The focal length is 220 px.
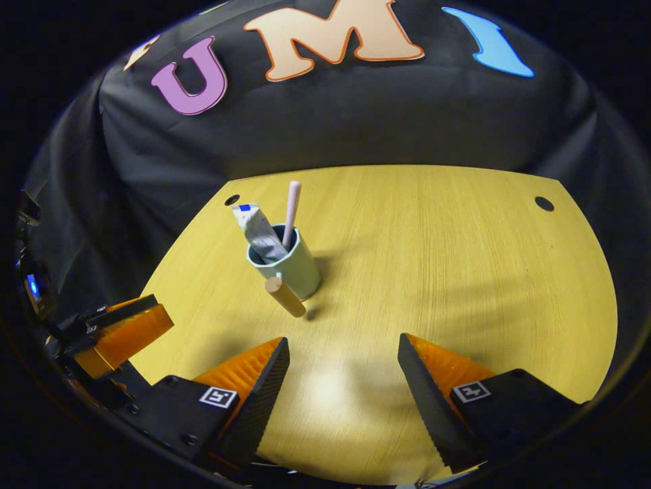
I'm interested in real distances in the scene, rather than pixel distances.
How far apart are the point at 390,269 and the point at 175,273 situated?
0.81 m

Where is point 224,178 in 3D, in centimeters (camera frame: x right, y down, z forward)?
(-48.8, -36.0, 92.3)

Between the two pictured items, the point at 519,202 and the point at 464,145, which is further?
the point at 464,145

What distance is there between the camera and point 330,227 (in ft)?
2.11

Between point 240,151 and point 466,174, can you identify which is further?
point 240,151

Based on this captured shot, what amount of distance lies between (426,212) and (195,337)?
0.80 metres

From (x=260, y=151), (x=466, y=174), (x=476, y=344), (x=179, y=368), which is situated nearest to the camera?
(x=476, y=344)

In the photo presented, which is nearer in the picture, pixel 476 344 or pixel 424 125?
pixel 476 344

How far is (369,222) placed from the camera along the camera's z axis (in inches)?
24.07

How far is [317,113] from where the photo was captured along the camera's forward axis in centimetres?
59.6

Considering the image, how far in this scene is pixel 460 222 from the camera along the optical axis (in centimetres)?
51.4

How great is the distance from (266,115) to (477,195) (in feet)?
2.53

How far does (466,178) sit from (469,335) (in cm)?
59.7

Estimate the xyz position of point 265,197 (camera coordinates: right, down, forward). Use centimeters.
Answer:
(-25.0, -21.8, 86.0)

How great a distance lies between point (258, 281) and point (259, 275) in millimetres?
22

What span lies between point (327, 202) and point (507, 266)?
23.16 inches

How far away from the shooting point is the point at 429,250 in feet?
1.59

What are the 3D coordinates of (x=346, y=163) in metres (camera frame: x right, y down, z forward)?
(0.075, -0.355, 0.783)

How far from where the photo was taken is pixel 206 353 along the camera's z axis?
46.4cm

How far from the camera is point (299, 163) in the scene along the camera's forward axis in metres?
0.81

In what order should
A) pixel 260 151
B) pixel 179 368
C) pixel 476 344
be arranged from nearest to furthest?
pixel 476 344 → pixel 179 368 → pixel 260 151

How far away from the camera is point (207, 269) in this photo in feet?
2.24

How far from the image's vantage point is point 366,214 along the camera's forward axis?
0.64m
